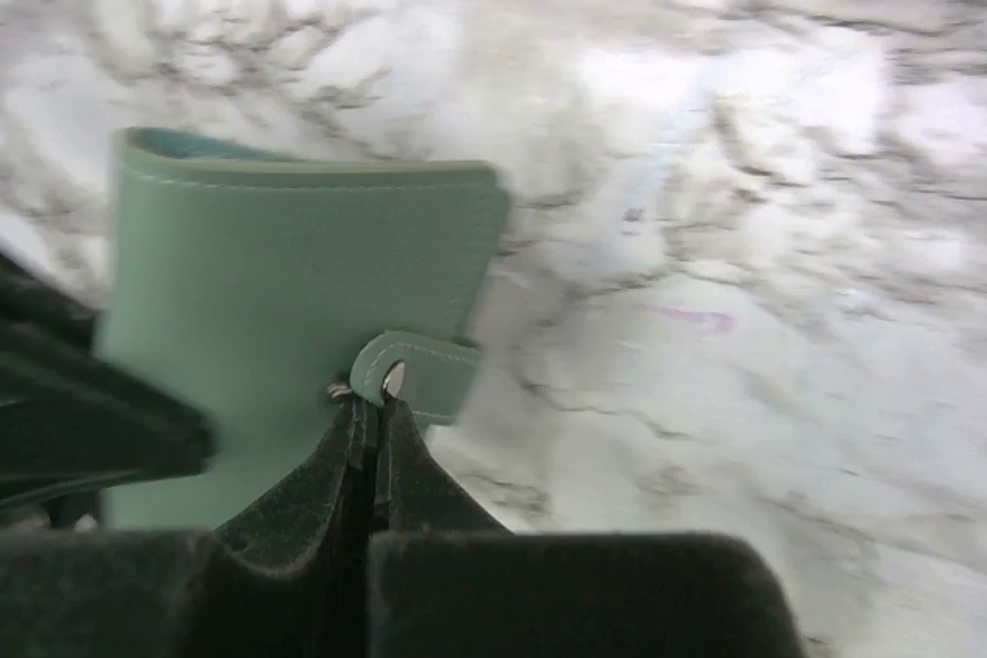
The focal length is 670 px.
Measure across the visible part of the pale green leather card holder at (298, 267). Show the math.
Real span ~ 8.4 cm
Edges: (100, 324), (476, 363)
Apparent span = sqrt((476 - 100)**2 + (363 - 324)**2) = 378 px
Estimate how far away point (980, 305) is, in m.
0.16
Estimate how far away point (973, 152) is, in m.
0.16
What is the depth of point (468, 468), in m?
0.23
